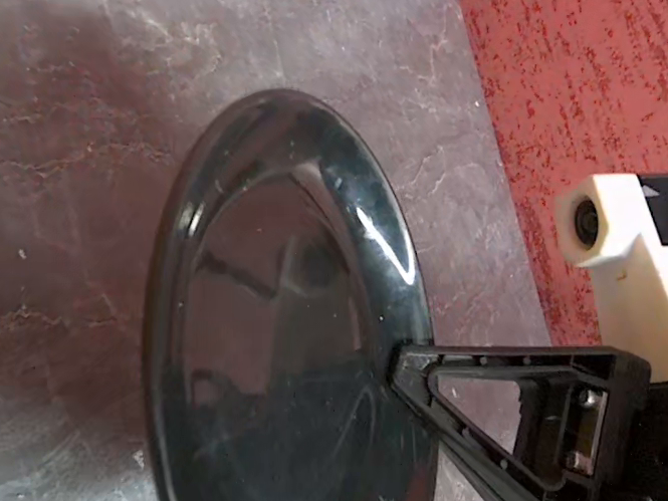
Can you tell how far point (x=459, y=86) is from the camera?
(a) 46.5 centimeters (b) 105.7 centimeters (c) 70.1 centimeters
c
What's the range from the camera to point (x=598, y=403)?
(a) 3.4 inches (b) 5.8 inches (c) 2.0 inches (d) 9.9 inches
d
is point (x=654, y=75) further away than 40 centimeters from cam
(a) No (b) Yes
b
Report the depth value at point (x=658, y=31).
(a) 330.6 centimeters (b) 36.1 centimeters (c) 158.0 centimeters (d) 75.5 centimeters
d
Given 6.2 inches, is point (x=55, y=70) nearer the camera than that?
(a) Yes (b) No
b
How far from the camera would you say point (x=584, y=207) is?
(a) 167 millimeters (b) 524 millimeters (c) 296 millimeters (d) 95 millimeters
c
